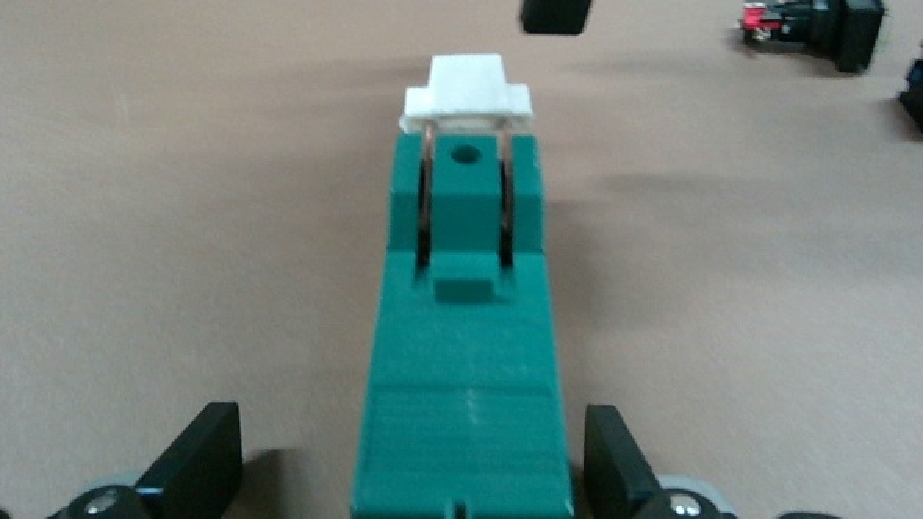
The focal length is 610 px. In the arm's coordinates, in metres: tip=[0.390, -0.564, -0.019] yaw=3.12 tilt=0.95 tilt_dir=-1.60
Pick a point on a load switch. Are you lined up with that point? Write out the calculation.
Load switch: at (463, 347)
Where the gripper would land, going straight down: (412, 440)
Offset right in the picture ≈ 0.014 m
Offset up in the picture ≈ 0.002 m
Picture right, in the arm's axes = (cos(yaw), sin(yaw)) = (cos(3.12), sin(3.12)) = (-1.000, 0.022)
Picture up, in the arm's axes = (-sin(yaw), cos(yaw)) = (-0.022, -1.000)
Move = offset right × picture right + offset up × picture up = 0.014 × (-1.000, 0.022) + 0.002 × (-0.022, -1.000) = (-0.014, -0.002) m
Target = tip + move = (0.390, -0.564) + (-0.014, -0.002) = (0.376, -0.566) m
Distance to move = √((-0.014)² + (-0.002)²) = 0.014 m
Lined up (within 0.02 m)? 0.014 < 0.02, so yes
